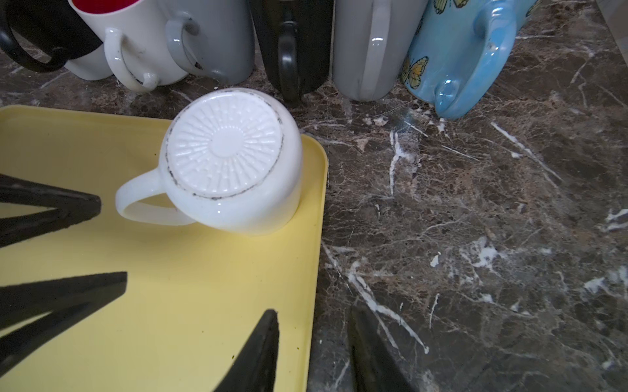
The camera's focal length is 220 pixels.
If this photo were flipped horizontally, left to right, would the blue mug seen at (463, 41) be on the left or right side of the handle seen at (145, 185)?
left
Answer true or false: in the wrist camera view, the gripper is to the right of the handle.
true
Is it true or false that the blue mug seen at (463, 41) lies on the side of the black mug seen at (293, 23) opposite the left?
true
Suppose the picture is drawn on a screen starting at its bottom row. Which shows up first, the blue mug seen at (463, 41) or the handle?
the handle
